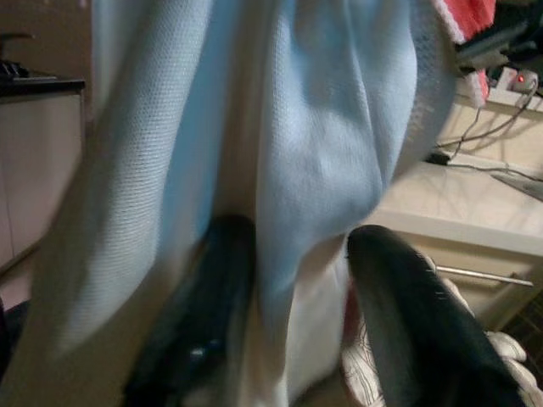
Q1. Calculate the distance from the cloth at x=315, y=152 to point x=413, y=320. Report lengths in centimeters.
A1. Roughly 4.3 centimetres.

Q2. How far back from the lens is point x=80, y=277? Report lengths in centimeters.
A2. Roughly 7.2 centimetres.

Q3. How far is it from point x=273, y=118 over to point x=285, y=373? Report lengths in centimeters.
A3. Roughly 7.1 centimetres.

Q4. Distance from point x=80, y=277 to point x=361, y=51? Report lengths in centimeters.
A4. Roughly 8.3 centimetres.

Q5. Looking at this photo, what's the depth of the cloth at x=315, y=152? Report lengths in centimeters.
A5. Roughly 8.4 centimetres.

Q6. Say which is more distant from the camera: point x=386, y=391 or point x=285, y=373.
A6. Point x=285, y=373.

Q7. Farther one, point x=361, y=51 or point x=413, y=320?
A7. Point x=361, y=51.

